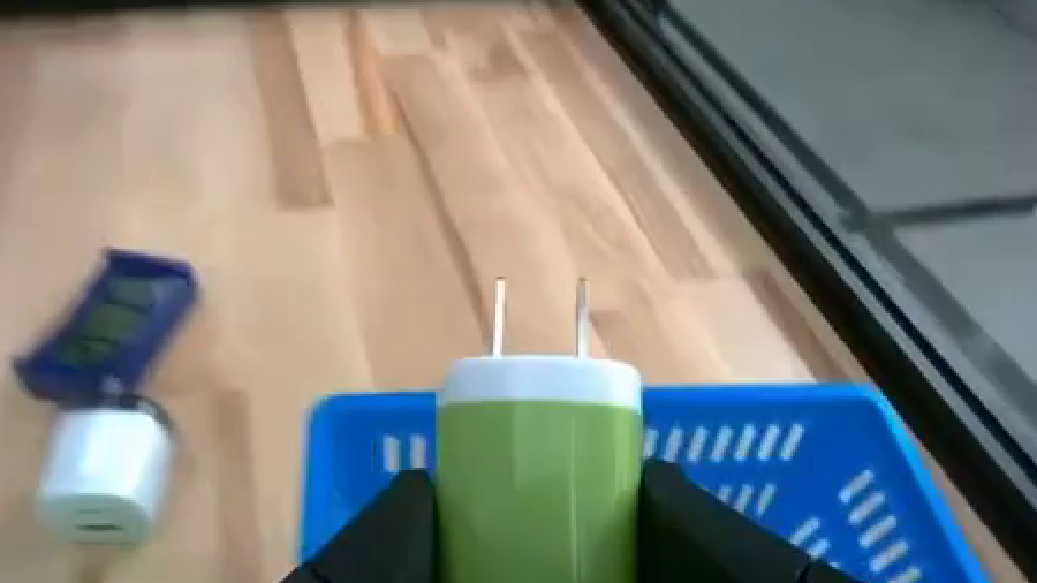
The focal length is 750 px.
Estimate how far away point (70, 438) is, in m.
0.21
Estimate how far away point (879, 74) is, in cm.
224.7
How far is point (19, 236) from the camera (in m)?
0.31
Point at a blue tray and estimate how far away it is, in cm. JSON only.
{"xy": [784, 503], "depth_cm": 22.4}
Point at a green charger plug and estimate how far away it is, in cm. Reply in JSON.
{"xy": [538, 491], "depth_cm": 9.8}
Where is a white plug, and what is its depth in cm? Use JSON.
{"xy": [102, 473], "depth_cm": 20.4}
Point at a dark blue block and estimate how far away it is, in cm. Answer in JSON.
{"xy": [109, 321], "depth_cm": 25.8}
